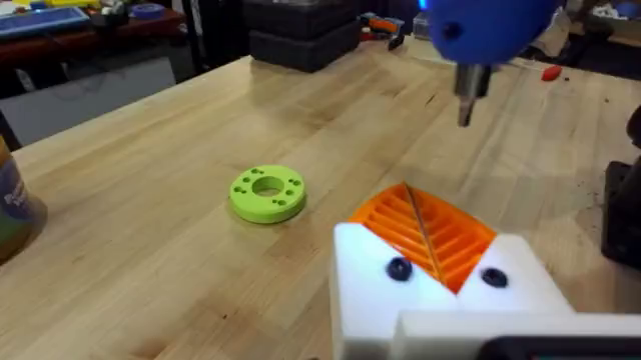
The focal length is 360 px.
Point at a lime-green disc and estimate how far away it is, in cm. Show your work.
Position in the image: (267, 188)
Edge pixels: (229, 194), (304, 194)
Size in the image = 304 − 229 = 75 px
Physical size ≈ 8.5 cm
Depth = focal length × physical size / size in the image = 360 × 8.5 / 75 = 40.8 cm
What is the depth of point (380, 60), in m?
0.814
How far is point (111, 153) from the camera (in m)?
0.510
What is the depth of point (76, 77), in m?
1.323
